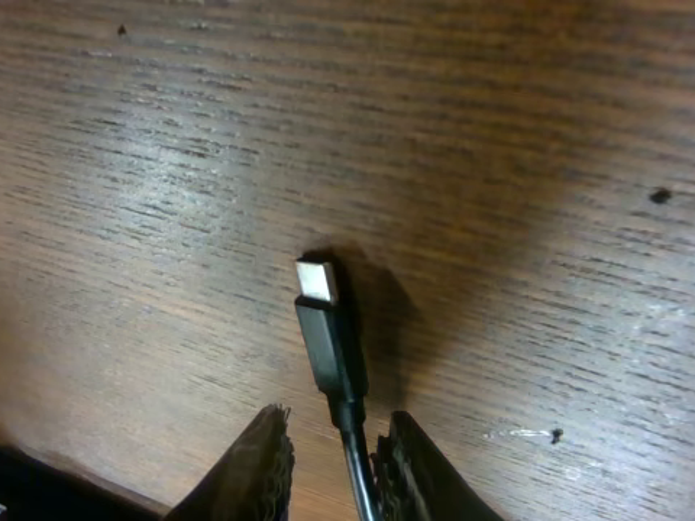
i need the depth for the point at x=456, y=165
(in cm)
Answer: 6.3
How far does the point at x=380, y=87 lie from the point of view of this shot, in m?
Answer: 0.060
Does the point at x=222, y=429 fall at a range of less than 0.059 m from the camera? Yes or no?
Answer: No
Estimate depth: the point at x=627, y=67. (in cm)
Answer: 5.0
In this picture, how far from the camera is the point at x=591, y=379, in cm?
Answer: 7.8
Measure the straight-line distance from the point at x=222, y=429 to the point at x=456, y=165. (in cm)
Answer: 10.5
